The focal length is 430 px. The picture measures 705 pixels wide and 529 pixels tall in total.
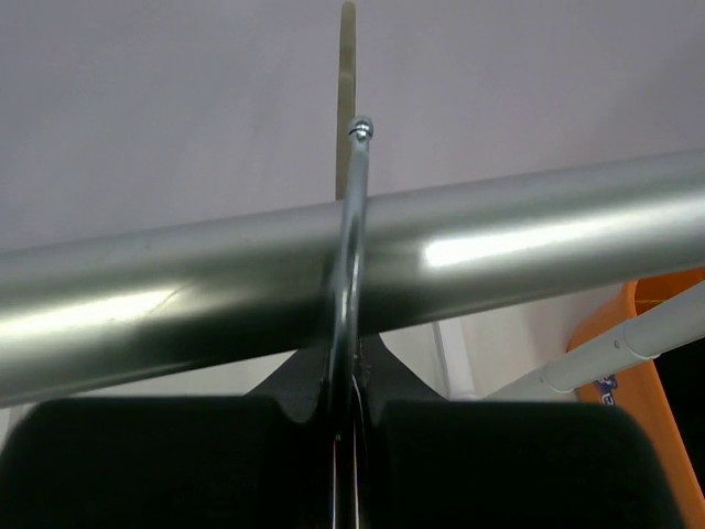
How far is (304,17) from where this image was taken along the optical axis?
0.345m

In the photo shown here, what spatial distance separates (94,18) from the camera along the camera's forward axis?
1.027ft

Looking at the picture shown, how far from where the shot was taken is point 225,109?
16.16 inches

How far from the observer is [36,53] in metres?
0.327

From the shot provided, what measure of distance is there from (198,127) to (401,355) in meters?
0.357

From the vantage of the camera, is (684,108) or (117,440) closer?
(117,440)

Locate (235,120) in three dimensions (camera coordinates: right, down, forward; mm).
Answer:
(-118, -146, 424)

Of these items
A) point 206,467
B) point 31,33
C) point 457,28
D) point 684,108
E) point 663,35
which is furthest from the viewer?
point 684,108

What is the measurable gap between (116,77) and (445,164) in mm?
377

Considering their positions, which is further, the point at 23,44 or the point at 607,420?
the point at 23,44

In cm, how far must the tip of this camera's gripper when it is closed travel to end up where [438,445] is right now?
11.8

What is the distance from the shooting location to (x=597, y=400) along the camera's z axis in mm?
489

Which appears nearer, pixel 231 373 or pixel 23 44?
pixel 23 44

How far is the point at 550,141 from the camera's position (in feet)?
1.836

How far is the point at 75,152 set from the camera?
0.419 m

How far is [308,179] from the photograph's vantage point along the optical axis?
20.84 inches

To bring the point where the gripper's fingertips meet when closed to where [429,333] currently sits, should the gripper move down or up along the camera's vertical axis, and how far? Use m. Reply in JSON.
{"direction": "down", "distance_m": 0.067}

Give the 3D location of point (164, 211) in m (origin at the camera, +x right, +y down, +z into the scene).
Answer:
(-0.234, -0.071, 0.527)

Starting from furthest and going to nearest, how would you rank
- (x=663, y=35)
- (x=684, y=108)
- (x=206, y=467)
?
(x=684, y=108)
(x=663, y=35)
(x=206, y=467)

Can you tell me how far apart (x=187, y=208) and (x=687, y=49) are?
0.597 m

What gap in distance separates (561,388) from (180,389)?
0.424 meters

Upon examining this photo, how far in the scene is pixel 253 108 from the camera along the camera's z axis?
416 millimetres

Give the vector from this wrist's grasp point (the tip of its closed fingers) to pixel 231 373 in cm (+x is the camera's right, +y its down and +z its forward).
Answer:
(-14.9, 10.9, 37.9)

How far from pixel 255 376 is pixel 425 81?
1.272 ft

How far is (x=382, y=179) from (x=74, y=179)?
0.351m

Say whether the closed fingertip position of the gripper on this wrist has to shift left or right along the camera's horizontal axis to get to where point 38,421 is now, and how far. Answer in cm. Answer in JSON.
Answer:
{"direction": "left", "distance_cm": 2.3}

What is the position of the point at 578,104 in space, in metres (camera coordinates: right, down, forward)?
(0.267, -0.195, 0.506)
